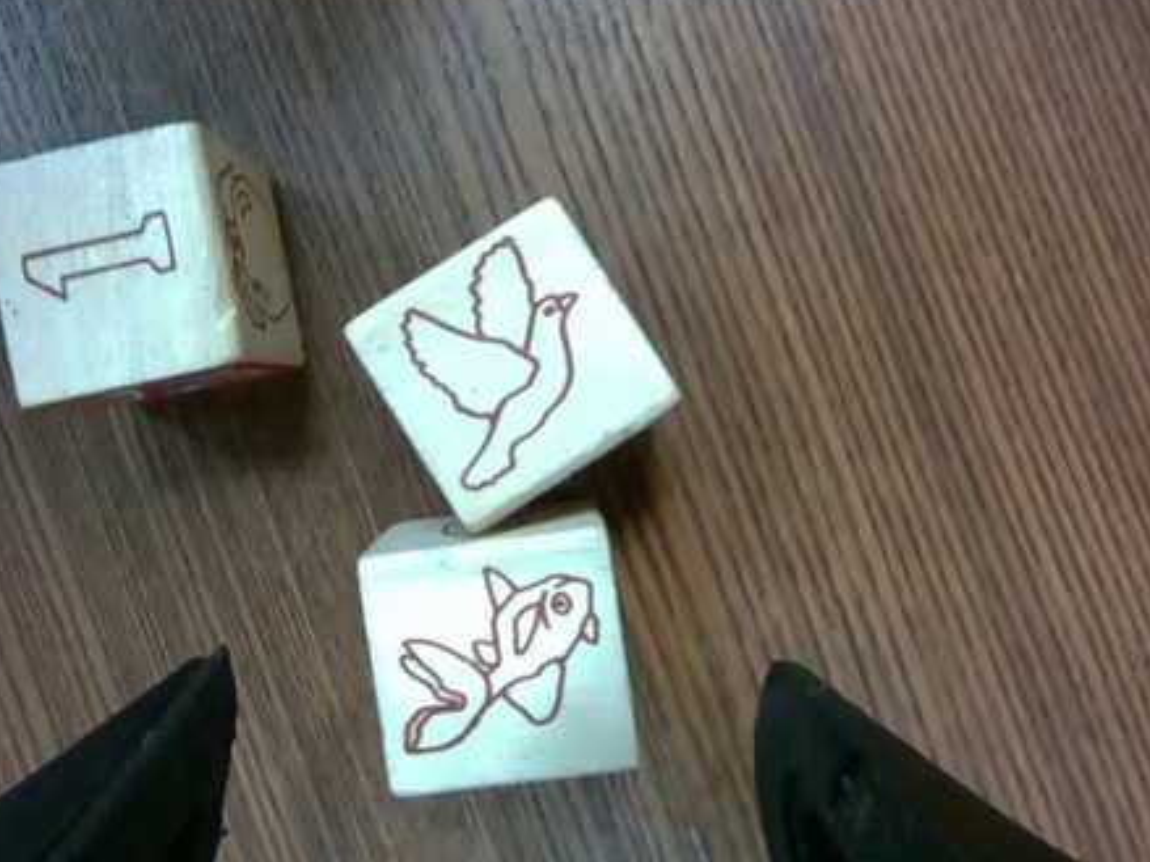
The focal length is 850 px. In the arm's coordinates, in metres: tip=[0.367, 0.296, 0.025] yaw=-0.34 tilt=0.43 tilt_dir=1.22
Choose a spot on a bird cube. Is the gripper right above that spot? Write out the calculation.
Bird cube: at (512, 362)
Going straight down, the gripper lands at: (493, 693)
Error right in the image ≈ 0.002 m
Error up in the image ≈ 0.038 m
Image right, in the arm's axes = (cos(yaw), sin(yaw)) = (cos(-0.34), sin(-0.34)) = (0.943, -0.333)
Image up, in the arm's axes = (-sin(yaw), cos(yaw)) = (0.333, 0.943)
Move = error right × image right + error up × image up = 0.002 × (0.943, -0.333) + 0.038 × (0.333, 0.943) = (0.015, 0.035) m
Target = tip + move = (0.367, 0.296) + (0.015, 0.035) = (0.382, 0.331) m
Length of the move = √(0.015² + 0.035²) = 0.038 m
Lined up (within 0.02 m)? 0.038 ≥ 0.02, so no
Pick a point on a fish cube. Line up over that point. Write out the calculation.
Fish cube: at (493, 603)
Going straight down, the gripper lands at: (493, 693)
Error right in the image ≈ 0.001 m
Error up in the image ≈ 0.010 m
Image right, in the arm's axes = (cos(yaw), sin(yaw)) = (cos(-0.34), sin(-0.34)) = (0.943, -0.333)
Image up, in the arm's axes = (-sin(yaw), cos(yaw)) = (0.333, 0.943)
Move = error right × image right + error up × image up = 0.001 × (0.943, -0.333) + 0.010 × (0.333, 0.943) = (0.004, 0.009) m
Target = tip + move = (0.367, 0.296) + (0.004, 0.009) = (0.371, 0.305) m
Length of the move = √(0.004² + 0.009²) = 0.010 m
Lined up to begin with (within 0.02 m)? 0.010 < 0.02, so yes
